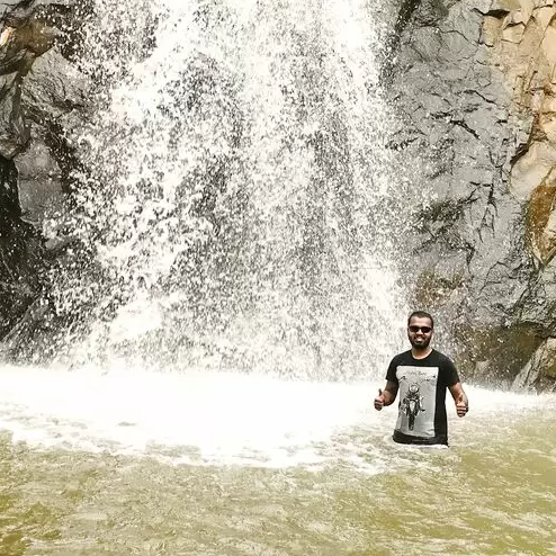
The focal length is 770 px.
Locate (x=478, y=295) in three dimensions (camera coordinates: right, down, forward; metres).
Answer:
(2.45, 0.21, 9.27)

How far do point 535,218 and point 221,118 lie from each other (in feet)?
13.8

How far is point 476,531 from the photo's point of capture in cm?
406

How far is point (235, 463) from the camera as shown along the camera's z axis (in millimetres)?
5097

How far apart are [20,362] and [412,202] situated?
4.98m

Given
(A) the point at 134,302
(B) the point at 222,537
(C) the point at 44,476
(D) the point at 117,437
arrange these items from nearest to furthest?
(B) the point at 222,537, (C) the point at 44,476, (D) the point at 117,437, (A) the point at 134,302

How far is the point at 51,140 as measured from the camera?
9.01m

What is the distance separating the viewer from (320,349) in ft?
28.7

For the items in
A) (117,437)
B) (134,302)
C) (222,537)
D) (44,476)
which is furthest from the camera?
(134,302)

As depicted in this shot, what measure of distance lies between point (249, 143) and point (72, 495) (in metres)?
5.87

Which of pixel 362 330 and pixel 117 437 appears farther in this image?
pixel 362 330

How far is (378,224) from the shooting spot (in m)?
9.55

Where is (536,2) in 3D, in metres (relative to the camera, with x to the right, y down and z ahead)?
(3.75, -3.99, 10.73)

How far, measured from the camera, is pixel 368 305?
912 cm

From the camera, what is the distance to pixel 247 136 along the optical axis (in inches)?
373

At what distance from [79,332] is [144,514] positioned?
4724mm

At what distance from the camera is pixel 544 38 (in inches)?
418

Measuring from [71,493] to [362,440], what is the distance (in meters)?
2.25

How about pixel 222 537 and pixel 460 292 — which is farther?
pixel 460 292

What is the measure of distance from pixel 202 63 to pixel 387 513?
6871 mm

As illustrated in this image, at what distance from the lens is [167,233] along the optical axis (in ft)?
29.4

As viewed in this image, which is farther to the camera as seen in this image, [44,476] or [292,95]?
[292,95]

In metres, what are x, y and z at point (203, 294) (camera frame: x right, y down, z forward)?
(-0.85, 0.18, 8.87)
